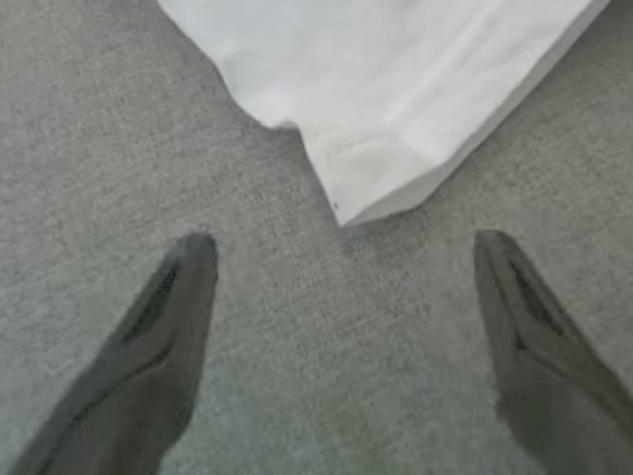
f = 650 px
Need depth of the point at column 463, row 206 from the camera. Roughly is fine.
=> 13 centimetres from the camera.
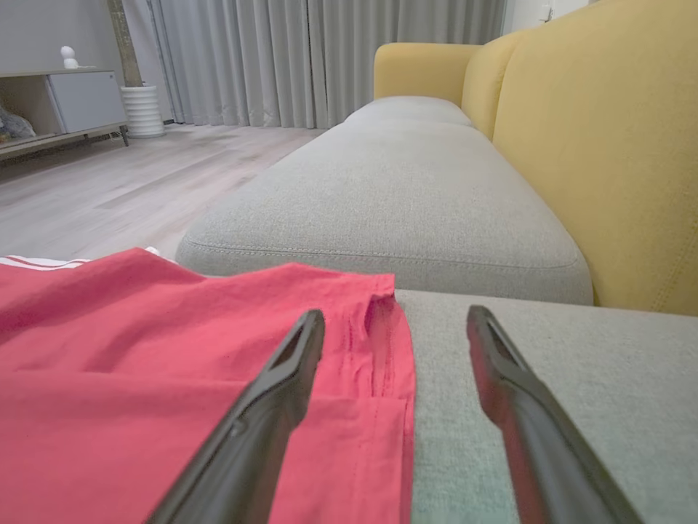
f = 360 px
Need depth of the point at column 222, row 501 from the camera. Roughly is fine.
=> 6 centimetres from the camera.
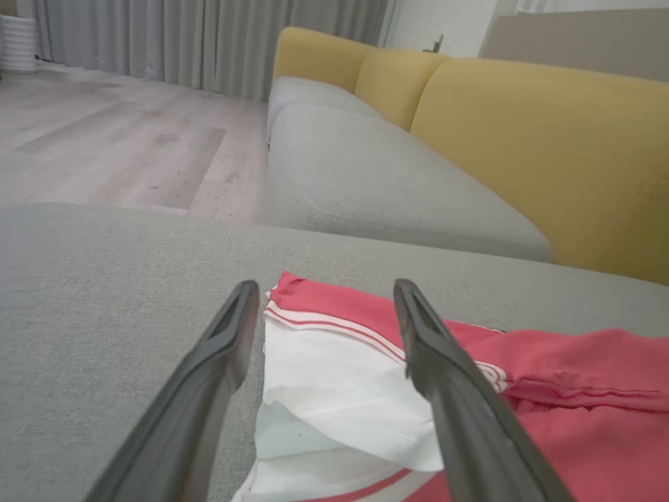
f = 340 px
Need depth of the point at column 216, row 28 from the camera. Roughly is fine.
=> 303 centimetres from the camera.
